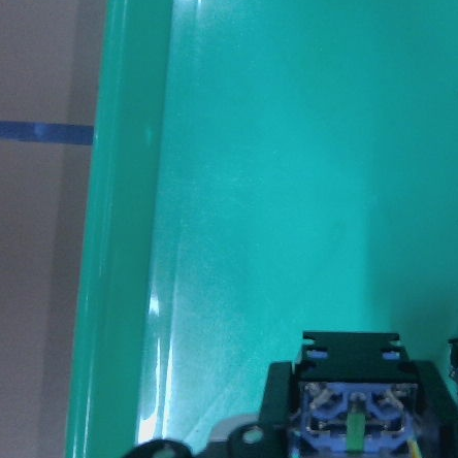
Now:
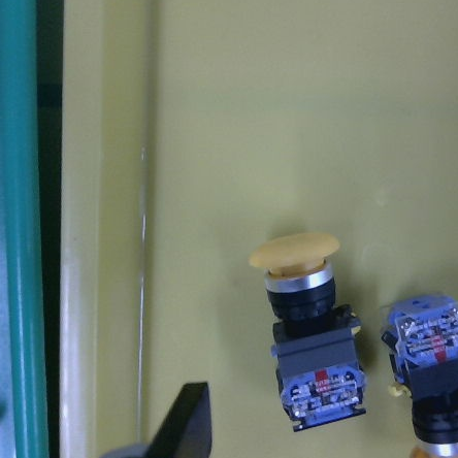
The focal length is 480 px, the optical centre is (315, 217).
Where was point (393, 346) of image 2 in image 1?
moved
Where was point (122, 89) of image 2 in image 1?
out of view
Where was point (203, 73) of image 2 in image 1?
out of view
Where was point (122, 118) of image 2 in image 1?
out of view
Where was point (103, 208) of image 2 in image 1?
out of view
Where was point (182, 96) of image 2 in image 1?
out of view
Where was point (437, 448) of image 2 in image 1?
out of view
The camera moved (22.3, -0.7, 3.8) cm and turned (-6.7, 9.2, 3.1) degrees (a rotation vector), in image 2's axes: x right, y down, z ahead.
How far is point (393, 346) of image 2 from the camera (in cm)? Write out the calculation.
Match in image 1: it moved, so can't triangulate
Depth by eye: about 21.0 cm
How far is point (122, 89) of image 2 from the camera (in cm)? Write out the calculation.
Match in image 1: out of view, so can't triangulate
Depth by eye: about 19.0 cm
